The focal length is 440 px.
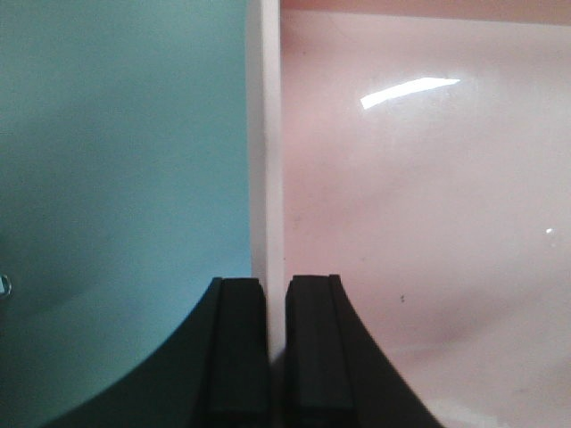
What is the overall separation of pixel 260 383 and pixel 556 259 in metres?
0.193

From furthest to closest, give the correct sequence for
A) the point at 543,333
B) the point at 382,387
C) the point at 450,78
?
1. the point at 543,333
2. the point at 450,78
3. the point at 382,387

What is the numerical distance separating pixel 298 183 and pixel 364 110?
49mm

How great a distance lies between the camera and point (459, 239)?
0.694 feet

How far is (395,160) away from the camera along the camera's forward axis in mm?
207

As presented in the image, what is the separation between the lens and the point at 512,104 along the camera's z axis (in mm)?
209

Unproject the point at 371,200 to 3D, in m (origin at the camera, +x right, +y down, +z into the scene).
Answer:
(0.047, 0.003, 0.215)

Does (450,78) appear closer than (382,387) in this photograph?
No

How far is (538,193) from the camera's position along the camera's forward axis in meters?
0.215

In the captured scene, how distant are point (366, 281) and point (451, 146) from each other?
7.4cm

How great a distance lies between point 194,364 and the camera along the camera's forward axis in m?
0.075

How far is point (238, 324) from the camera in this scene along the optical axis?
0.302ft

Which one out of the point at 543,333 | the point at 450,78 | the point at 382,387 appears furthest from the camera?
the point at 543,333

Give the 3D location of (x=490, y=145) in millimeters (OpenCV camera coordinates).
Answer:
(99, -22, 207)

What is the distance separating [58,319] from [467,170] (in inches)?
41.84

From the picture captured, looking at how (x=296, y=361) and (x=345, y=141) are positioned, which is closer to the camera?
(x=296, y=361)

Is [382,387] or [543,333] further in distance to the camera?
[543,333]

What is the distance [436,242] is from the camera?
21.3 cm

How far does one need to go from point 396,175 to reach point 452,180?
2.6 cm

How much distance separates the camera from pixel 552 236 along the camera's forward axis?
0.214 meters

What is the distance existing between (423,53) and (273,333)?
0.149 m

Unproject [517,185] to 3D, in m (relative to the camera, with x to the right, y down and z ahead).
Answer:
(0.115, -0.004, 0.212)

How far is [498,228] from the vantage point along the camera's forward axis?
0.209 metres
